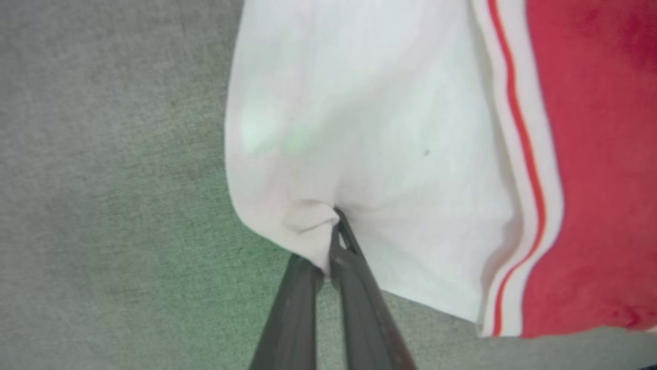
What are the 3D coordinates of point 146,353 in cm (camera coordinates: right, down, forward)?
(-8.3, 8.1, 11.2)

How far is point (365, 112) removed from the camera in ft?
0.30

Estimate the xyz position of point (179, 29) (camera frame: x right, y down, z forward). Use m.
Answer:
(-0.053, -0.053, 0.088)

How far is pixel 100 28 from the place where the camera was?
0.09 metres

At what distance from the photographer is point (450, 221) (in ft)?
0.34

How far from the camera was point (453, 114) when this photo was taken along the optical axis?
96 millimetres

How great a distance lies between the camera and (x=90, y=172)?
0.316 feet

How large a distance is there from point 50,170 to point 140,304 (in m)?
0.07

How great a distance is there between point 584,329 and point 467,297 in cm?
7.2

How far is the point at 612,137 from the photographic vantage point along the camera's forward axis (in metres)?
0.10

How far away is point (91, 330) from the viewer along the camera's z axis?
0.11 metres

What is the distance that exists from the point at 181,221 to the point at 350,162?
71mm

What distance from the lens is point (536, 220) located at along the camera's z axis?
10.1 cm

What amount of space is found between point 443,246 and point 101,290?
148mm

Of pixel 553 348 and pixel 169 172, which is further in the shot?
pixel 553 348

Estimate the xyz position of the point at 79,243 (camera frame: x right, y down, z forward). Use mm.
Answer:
(-104, 27, 101)

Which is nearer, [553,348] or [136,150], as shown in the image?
[136,150]

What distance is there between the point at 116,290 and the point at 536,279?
0.18 m

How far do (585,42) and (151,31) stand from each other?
16.2 cm

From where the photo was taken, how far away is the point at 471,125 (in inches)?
3.85
